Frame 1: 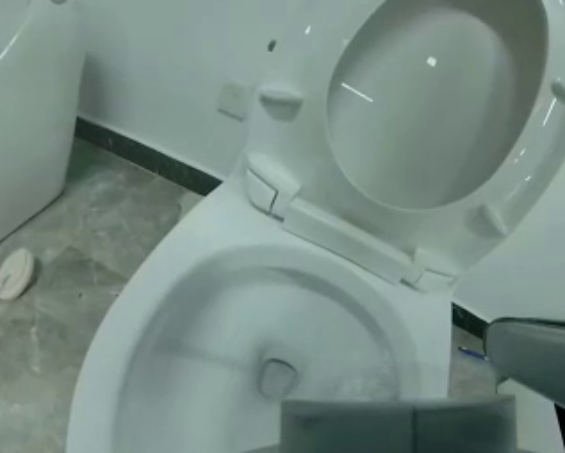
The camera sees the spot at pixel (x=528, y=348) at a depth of 3 in.
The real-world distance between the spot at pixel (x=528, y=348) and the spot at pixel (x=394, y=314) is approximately 10 in.
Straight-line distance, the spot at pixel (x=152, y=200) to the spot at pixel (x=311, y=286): 29 in.
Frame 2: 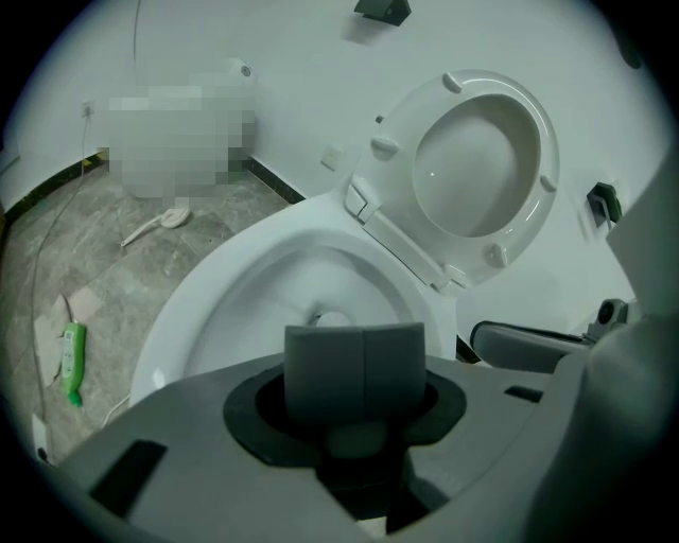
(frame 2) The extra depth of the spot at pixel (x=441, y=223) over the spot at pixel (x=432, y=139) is 3 in.
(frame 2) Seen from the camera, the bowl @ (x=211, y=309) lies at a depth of 4 in.
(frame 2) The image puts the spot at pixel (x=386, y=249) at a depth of 12 in.
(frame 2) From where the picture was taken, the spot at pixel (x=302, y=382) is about 3 in away.
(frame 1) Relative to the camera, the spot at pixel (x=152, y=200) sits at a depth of 37 in.
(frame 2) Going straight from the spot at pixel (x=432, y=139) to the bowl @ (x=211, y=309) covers 16 in.
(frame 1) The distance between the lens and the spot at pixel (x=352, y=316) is 16 in.
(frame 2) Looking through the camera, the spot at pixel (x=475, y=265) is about 10 in away.
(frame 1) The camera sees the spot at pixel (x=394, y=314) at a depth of 12 in.
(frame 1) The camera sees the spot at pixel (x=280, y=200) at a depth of 14 in.
